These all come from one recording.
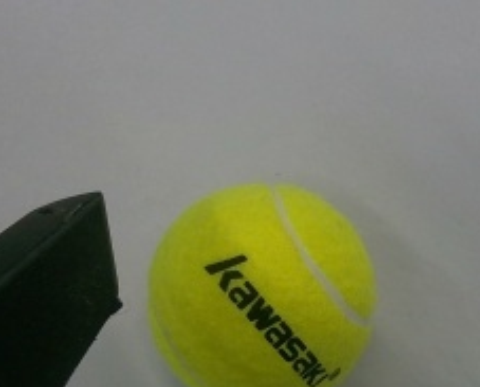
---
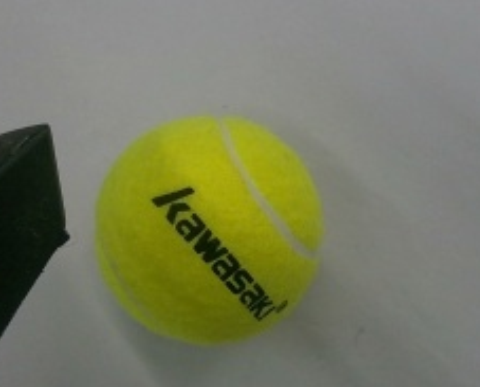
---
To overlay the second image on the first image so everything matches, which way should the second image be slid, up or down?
down
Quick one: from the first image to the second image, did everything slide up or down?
up
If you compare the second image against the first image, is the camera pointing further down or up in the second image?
down
